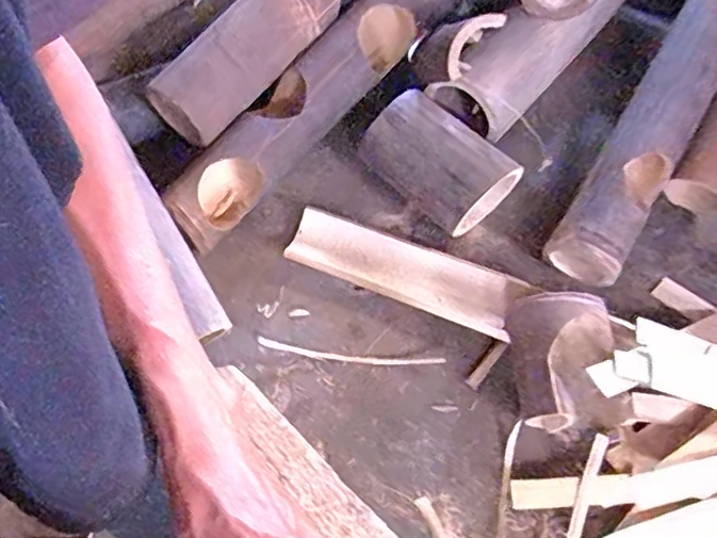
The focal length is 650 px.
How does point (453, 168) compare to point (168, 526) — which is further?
point (453, 168)

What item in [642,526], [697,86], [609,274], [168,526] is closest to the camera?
[168,526]

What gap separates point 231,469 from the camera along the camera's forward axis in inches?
12.22

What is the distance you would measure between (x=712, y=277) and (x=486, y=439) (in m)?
0.259

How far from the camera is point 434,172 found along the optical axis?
59.8 centimetres

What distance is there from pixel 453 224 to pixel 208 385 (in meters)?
0.345

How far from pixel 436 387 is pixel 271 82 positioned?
1.034 ft

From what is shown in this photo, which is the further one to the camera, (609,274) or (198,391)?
(609,274)

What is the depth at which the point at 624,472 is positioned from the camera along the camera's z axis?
1.758ft

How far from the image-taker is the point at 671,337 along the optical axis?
22.30 inches

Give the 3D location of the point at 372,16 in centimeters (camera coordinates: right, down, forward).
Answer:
(1.1, -26.1, 68.3)

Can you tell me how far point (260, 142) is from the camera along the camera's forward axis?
1.978 ft

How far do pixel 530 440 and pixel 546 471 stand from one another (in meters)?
0.026

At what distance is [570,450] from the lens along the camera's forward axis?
1.793 feet

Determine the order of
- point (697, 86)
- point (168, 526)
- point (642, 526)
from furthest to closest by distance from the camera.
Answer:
point (697, 86)
point (642, 526)
point (168, 526)

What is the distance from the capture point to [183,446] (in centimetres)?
30.5

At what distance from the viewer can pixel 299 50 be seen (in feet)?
2.030

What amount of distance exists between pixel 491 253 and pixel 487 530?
25.2 centimetres

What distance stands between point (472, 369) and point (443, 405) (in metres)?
0.041

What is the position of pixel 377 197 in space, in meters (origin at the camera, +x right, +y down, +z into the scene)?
(0.016, -0.071, 0.654)

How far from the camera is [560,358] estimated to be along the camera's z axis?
563mm

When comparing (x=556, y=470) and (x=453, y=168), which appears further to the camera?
(x=453, y=168)

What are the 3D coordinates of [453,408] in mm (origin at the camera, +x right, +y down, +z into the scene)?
(77, 118, 567)
